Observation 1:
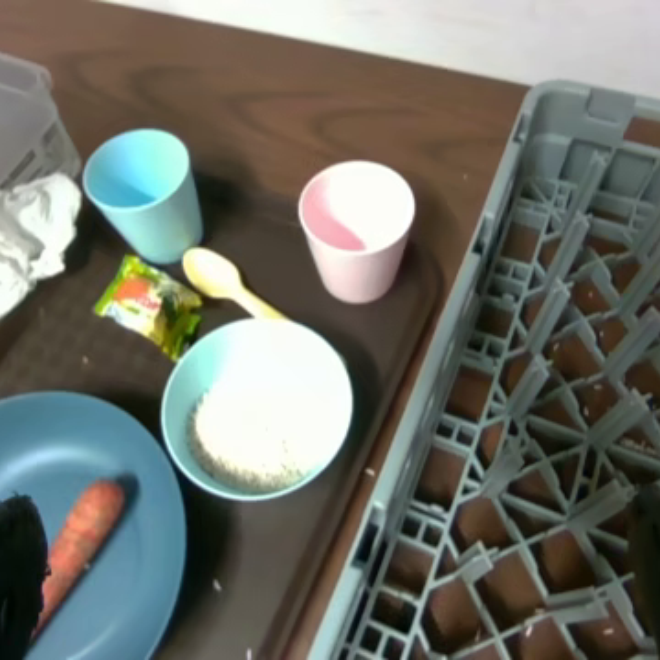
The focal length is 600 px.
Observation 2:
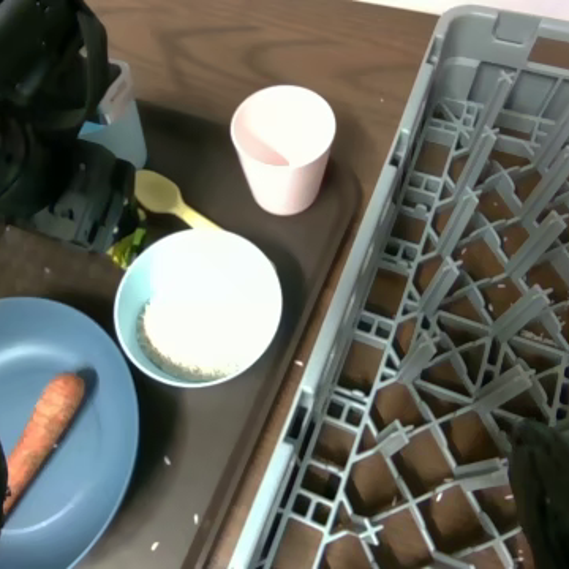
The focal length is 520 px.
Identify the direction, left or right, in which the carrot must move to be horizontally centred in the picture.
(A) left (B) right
B

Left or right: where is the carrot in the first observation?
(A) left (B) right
A

